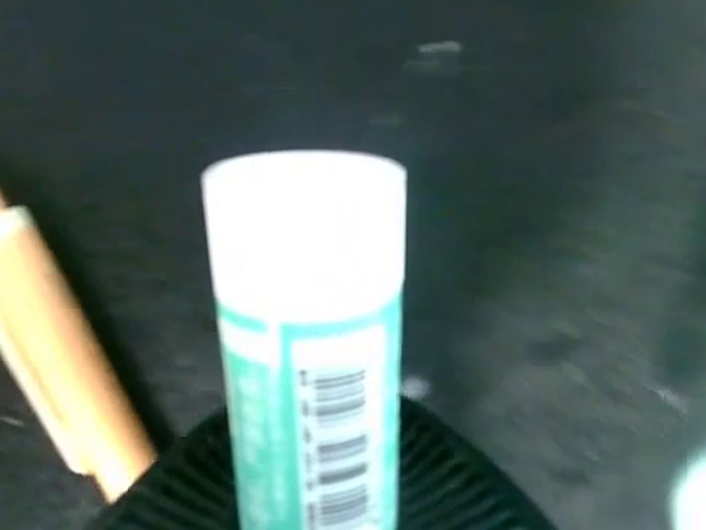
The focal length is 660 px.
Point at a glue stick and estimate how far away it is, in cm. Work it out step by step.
Pixel: (315, 341)
Edges: (227, 398), (398, 398)
Apparent span = 398 - 227 = 171 px
True span ≈ 2.2 cm
Depth = focal length * true span / apparent span = 660 * 2.2 / 171 = 8.5 cm
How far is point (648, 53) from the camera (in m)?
0.152
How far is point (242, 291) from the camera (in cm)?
7.8
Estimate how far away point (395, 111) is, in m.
0.143
